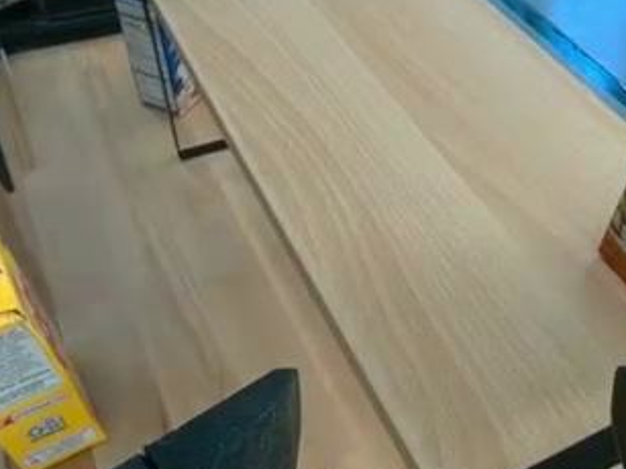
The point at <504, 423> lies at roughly 22.3 centimetres from the camera.
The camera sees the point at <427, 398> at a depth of 23.1 centimetres.
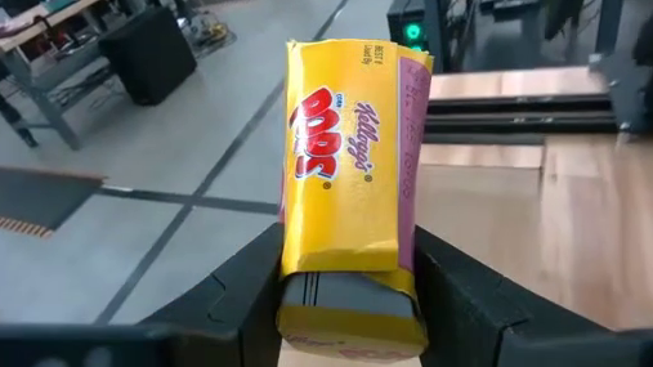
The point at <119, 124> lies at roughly 316.8 centimetres from the camera.
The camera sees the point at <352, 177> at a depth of 9.1 centimetres.
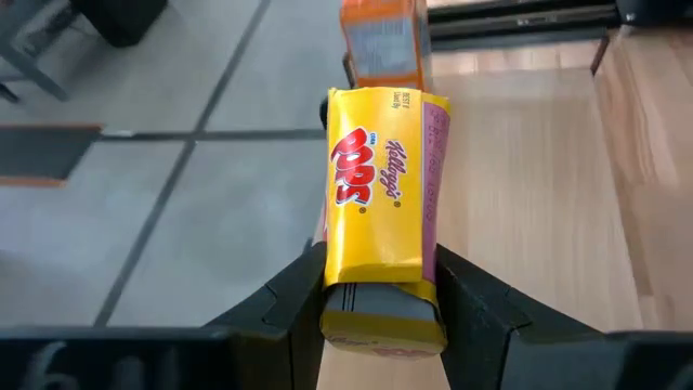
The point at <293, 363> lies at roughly 6.2 centimetres from the camera.
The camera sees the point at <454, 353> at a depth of 8.1 centimetres.
